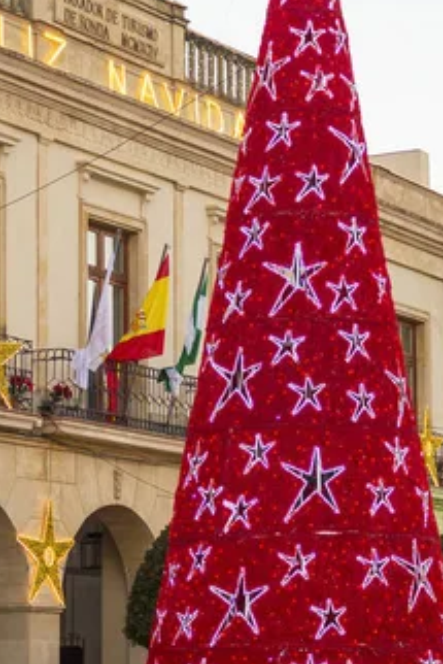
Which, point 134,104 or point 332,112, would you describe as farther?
point 134,104

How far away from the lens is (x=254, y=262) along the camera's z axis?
1629 cm

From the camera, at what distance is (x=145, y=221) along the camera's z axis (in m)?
30.9

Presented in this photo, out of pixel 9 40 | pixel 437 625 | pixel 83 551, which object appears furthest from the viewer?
pixel 83 551

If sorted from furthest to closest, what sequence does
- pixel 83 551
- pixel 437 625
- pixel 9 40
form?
pixel 83 551 → pixel 9 40 → pixel 437 625

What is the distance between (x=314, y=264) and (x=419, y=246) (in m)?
22.4

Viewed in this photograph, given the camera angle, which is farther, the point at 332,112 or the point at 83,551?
the point at 83,551

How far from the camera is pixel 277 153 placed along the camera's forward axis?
1646 centimetres

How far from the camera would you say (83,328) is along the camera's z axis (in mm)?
29371

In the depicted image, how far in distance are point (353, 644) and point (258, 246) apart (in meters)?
2.81

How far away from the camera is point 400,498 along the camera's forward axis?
1592 centimetres

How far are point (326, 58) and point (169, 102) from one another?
14813 mm

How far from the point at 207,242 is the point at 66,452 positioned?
15.4 ft

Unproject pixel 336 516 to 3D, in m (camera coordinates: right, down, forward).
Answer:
(0.75, 1.20, 15.63)

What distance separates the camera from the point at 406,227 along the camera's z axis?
124 ft

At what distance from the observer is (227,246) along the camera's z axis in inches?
651

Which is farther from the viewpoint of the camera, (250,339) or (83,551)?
(83,551)

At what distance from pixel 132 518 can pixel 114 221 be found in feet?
12.4

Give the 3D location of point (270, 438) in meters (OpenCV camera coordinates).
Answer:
(0.33, 0.70, 15.83)

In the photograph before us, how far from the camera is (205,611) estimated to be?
617 inches

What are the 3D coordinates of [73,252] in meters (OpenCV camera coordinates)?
(-1.82, -0.97, 29.33)

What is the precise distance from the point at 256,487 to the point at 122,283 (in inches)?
597

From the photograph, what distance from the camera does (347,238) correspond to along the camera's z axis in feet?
53.4
